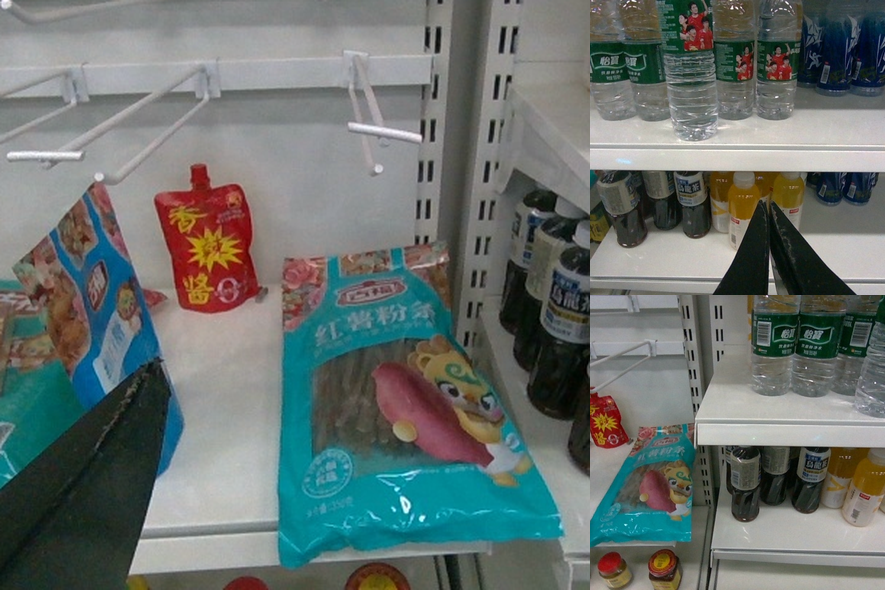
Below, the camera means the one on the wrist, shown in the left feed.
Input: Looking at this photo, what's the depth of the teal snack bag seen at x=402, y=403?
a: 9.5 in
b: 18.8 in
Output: b
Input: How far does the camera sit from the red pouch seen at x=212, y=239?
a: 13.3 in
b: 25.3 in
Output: b
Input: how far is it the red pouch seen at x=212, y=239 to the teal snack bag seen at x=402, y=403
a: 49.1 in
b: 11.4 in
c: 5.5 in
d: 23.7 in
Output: b
